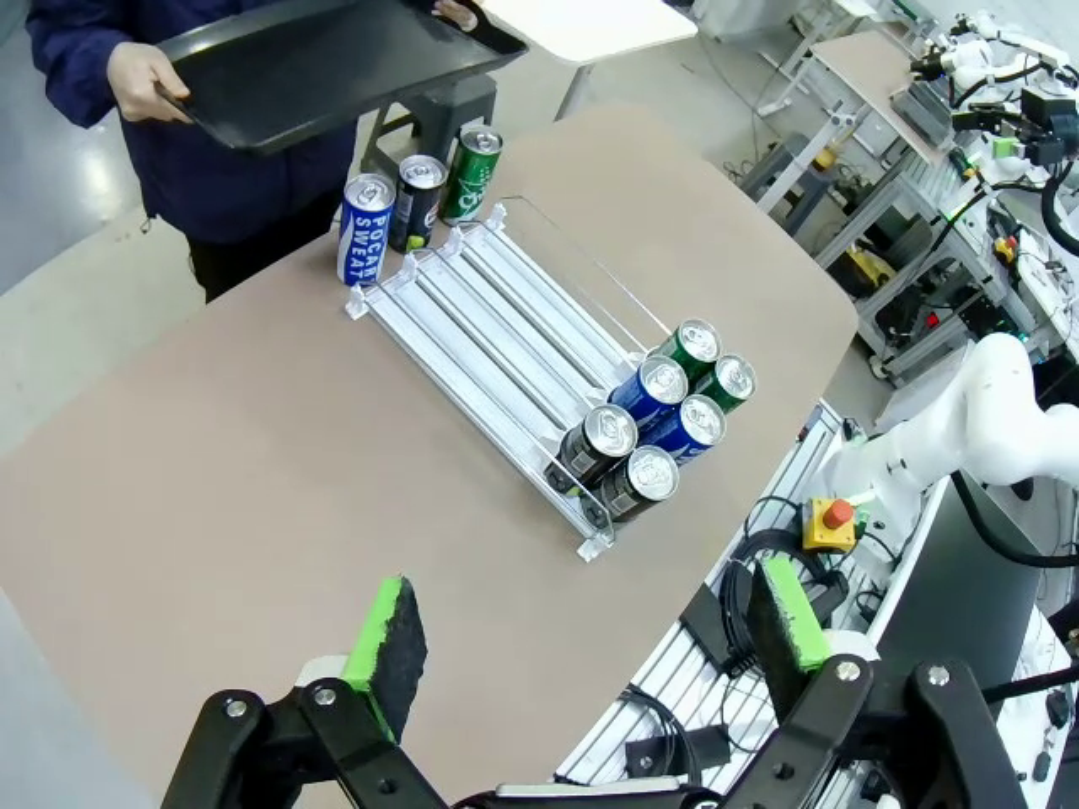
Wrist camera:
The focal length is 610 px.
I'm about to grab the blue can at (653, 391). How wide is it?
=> That'd be about 2.6 in.
